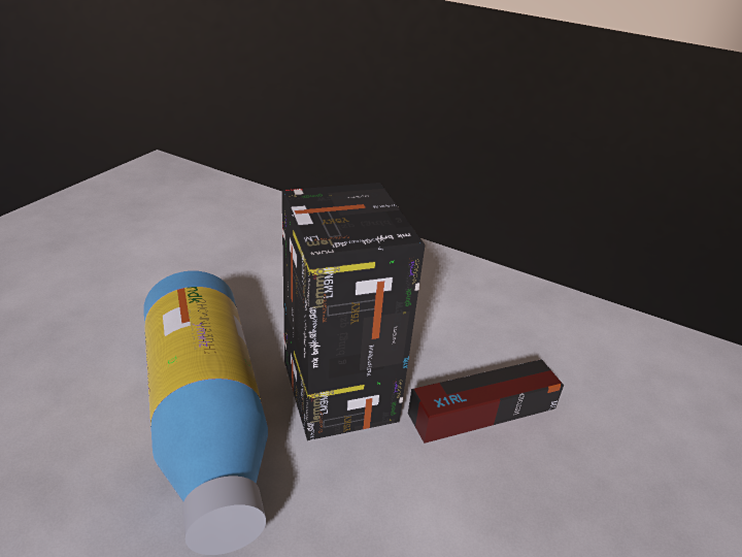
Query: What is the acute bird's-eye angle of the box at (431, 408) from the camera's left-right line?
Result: 21 deg
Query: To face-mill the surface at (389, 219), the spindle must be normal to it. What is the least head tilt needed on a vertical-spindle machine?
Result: 0 deg
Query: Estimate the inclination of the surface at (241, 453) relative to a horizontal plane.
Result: 44 deg
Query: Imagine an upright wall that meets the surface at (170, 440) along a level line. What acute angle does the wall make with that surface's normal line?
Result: 52 deg
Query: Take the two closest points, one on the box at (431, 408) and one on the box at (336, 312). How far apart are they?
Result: 0.6 cm
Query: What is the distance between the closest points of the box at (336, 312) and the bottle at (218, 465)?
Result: 2.0 cm
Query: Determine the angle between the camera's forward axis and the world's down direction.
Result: 55 deg
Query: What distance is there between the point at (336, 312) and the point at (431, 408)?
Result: 7.7 cm
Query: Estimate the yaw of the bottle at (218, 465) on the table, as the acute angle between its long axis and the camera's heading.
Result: 22 deg
